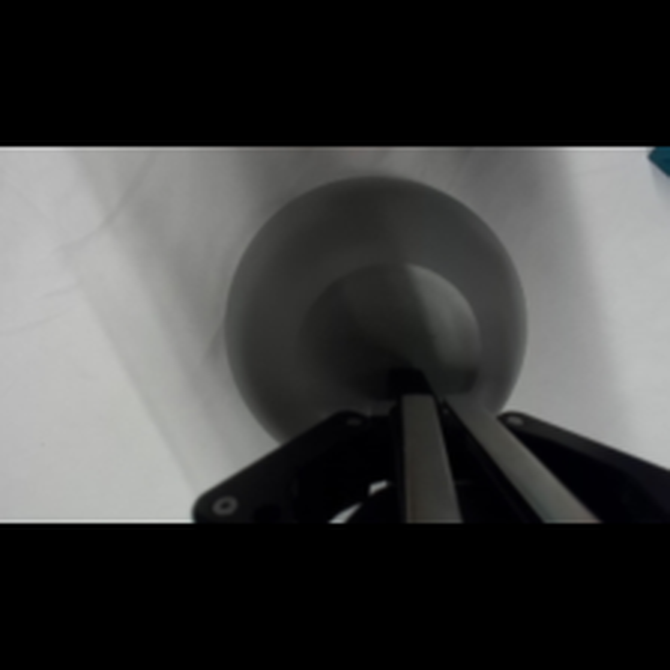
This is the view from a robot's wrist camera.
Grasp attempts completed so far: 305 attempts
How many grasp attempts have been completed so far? 305 attempts
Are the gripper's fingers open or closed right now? The gripper looks closed or nearly closed, with its two fingers close together.
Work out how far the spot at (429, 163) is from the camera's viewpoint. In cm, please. approximately 20.7 cm
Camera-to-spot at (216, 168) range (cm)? approximately 20.3 cm
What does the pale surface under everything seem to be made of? White cloth, by the look of it
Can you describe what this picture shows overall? A black robot gripper with two fingers reaches over a round grey object that looks like a bowl, resting on a pale surface. The view is dim and a bit blurry, with shadows across the surface. A bit of something teal shows at the upper right edge.
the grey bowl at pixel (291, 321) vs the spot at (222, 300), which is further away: the spot at (222, 300)
